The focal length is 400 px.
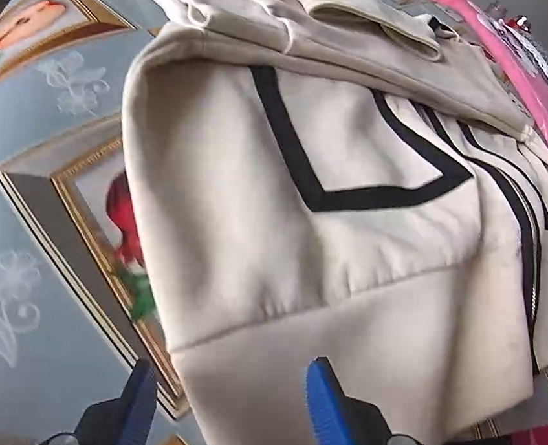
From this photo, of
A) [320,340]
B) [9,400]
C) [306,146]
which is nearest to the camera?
[9,400]

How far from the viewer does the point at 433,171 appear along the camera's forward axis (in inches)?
9.39

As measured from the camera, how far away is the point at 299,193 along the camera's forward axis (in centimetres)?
20.1

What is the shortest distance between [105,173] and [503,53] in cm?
79.6

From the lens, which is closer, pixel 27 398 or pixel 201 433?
pixel 27 398

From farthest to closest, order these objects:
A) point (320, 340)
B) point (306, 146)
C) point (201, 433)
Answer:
point (306, 146)
point (320, 340)
point (201, 433)

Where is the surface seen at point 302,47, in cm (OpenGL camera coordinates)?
(2.2, 12.2, -25.7)

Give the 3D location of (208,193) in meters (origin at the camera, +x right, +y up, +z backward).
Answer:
(-0.028, 0.013, -0.171)

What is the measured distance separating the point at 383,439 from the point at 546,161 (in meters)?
0.45

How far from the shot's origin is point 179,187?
0.17m

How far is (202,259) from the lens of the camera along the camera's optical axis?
0.15m

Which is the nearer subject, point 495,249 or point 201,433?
point 201,433

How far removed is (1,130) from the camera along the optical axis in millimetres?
161

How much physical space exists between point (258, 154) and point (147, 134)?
0.178 ft

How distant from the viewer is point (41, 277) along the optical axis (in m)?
0.13

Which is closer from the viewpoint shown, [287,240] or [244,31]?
[287,240]

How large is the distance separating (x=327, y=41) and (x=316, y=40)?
12 millimetres

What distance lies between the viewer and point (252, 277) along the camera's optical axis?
0.482 ft

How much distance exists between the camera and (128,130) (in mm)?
171

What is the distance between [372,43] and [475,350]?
0.976ft

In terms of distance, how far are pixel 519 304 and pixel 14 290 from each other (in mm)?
241

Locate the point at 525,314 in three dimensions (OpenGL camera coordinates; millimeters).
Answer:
(141, -45, -184)

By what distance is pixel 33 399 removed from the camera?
0.354ft
